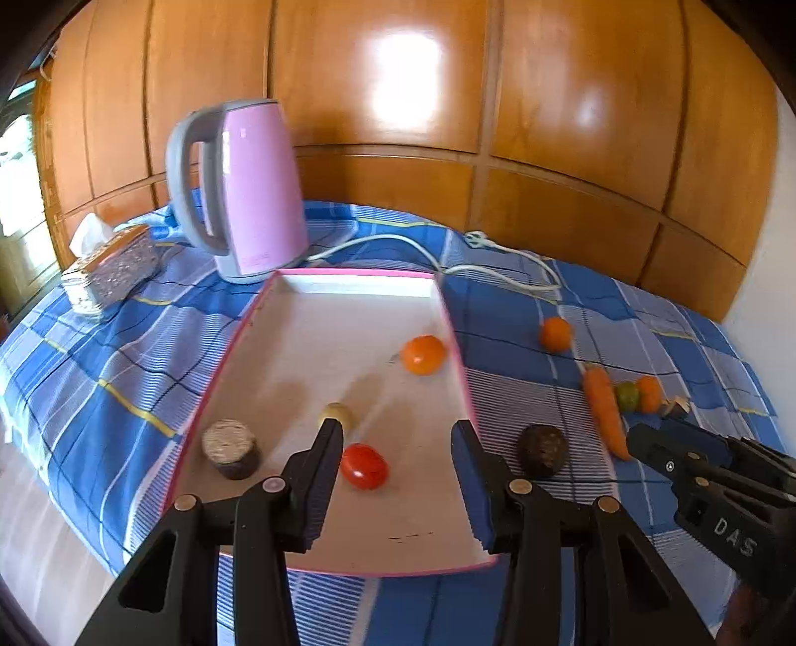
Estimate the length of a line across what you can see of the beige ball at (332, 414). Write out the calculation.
True size ≈ 2.3 cm
Edge pixels: (320, 413), (354, 418)
Size in the image = √((354 − 320)² + (418 − 413)²) = 34 px
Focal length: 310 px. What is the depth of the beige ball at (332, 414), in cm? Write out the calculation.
Distance from the camera = focal length × true size / size in the image = 310 × 2.3 / 34 = 21.0 cm
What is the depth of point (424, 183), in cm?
46.5
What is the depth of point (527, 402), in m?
0.248
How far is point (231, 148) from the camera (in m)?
0.254
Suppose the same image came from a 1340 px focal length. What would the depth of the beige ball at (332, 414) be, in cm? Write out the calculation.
Distance from the camera = focal length × true size / size in the image = 1340 × 2.3 / 34 = 90.6 cm
